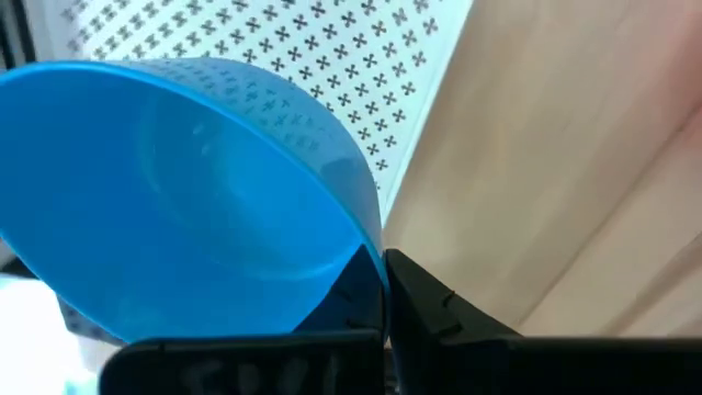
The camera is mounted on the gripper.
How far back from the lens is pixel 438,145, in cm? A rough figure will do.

approx. 21 centimeters

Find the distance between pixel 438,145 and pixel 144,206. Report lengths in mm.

approx. 152 millimeters

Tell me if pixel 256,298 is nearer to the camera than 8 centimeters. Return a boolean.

false

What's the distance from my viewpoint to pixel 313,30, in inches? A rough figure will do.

approx. 7 inches

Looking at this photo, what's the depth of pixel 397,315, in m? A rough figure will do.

approx. 0.08 meters

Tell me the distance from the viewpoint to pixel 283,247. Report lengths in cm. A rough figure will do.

approx. 14 centimeters

